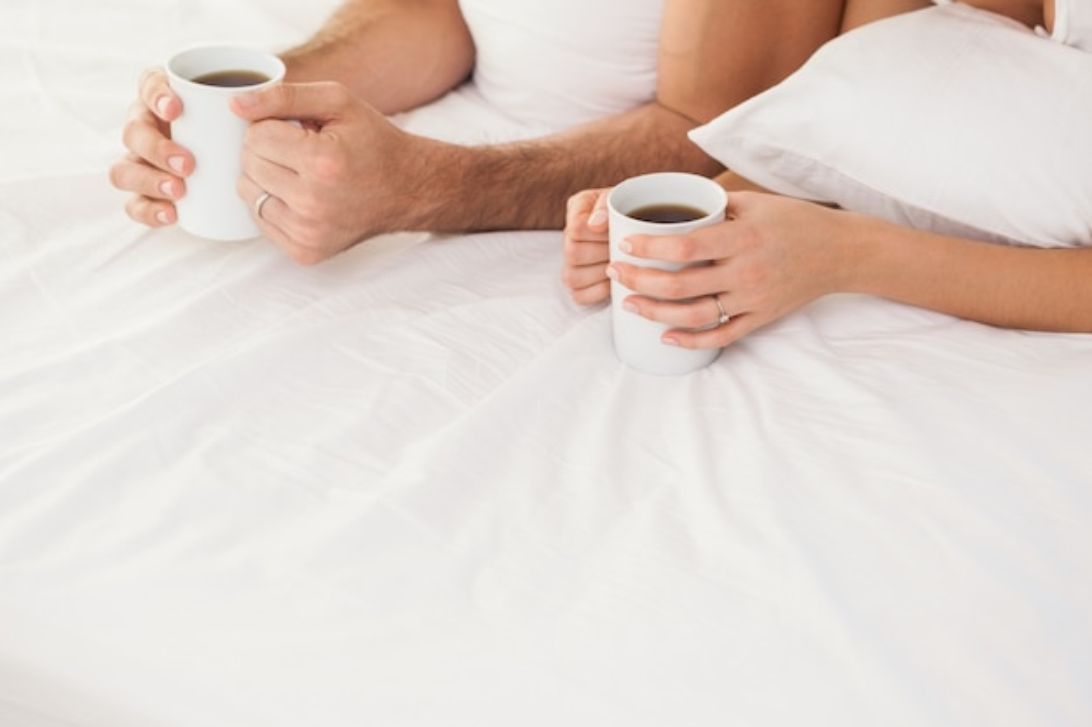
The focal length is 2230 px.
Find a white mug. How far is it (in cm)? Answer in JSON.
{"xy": [625, 225], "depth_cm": 135.5}
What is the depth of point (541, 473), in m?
1.302
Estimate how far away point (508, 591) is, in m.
1.218
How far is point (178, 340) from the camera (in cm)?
140.2
